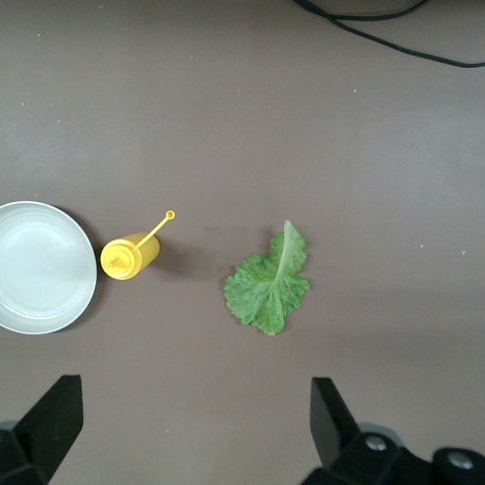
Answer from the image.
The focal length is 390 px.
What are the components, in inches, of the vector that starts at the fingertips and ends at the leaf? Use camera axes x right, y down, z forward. (2.7, 0.3, 16.1)
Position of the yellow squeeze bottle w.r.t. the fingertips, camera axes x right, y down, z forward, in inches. (-3.9, -1.9, 10.7)
